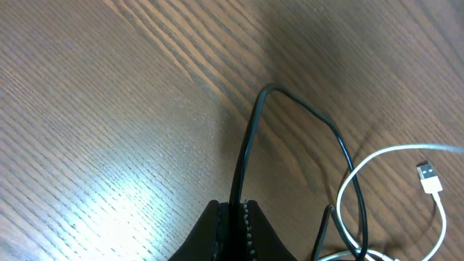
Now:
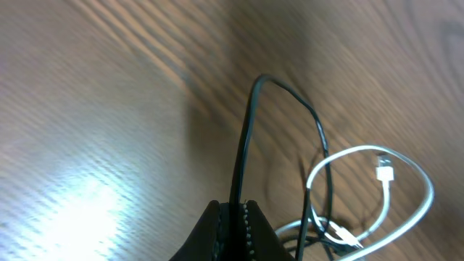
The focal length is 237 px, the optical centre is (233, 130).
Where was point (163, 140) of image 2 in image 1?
[201, 147]
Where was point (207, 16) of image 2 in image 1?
[248, 33]
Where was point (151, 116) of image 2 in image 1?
[192, 124]
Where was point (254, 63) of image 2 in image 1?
[291, 78]
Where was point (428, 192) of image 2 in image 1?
out of view
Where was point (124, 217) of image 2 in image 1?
[160, 219]
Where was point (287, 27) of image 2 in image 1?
[325, 44]
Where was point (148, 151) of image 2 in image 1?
[187, 158]
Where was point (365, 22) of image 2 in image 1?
[407, 40]
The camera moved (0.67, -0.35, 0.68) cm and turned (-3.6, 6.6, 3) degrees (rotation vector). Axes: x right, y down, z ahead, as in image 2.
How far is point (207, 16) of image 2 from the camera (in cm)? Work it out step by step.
Same point in image 1: (248, 33)
Lens distortion: small
Corrected for the turn = (248, 33) rotated by (3.6, -6.6, -3) degrees = (215, 15)
Parallax in x = 215 − 207 = 8 px, too small to triangulate
Depth ≈ 19.6 cm
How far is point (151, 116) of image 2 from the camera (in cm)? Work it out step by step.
Same point in image 1: (192, 124)
Lens distortion: small
Corrected for the turn = (192, 124) rotated by (3.6, -6.6, -3) degrees = (162, 112)
Parallax in x = 162 − 151 = 11 px
Pixels from centre = 162 − 233 = -71 px
Depth = (focal length × move right − pixels from centre × move ahead) ÷ parallax = (237 × 0.67 − (-71) × 0.68) ÷ 11 = (158.79 − (-48.28)) ÷ 11 = 207.07 ÷ 11 = 18.8 cm
